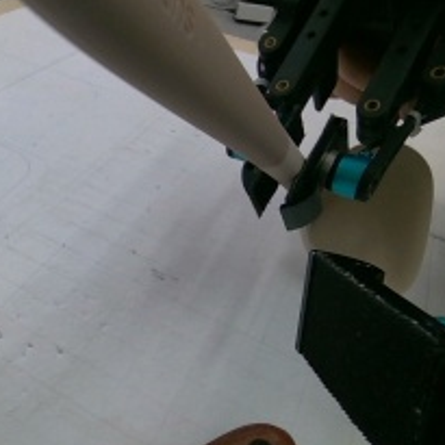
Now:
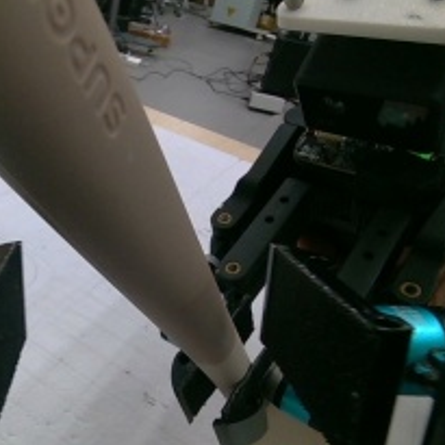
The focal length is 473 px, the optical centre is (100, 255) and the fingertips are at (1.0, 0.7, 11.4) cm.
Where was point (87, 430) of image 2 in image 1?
[97, 306]
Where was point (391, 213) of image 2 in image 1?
[425, 5]
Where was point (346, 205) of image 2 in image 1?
[382, 5]
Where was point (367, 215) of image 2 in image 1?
[402, 11]
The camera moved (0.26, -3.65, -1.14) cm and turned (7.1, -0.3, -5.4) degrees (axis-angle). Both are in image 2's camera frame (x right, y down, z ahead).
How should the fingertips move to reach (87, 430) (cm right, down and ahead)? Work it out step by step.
Same point in image 1: (97, 306)
Lens distortion: small
With the camera's turn undone = (97, 306) rotated by (-7.1, 0.3, 5.4) degrees = (92, 366)
Disparity in y = 366 − 430 = -64 px
Pixels from centre = 366 − 255 = 111 px
Depth = (focal length × move down − pixels from centre × move ahead) ÷ disparity = (473 × (-3.65) − 111 × (-1.14)) ÷ (-64) = (-1726.45 − (-126.54)) ÷ (-64) = -1599.91 ÷ (-64) = 25.0 cm
Right of the camera = (x − centre x) × depth ÷ focal length = (87 − 100) × 25.0 ÷ 473 = -0.7 cm
Down from the camera = (y − centre y) × depth ÷ focal length = (430 − 255) × 25.0 ÷ 473 = 9.2 cm
From the fingertips = (right, down, depth) − fingertips = (-0.7, 9.2, 25.0) − (1.0, 0.7, 11.4) = (-1.7, 8.5, 13.6) cm
Would closing now pinch that exact spot? no
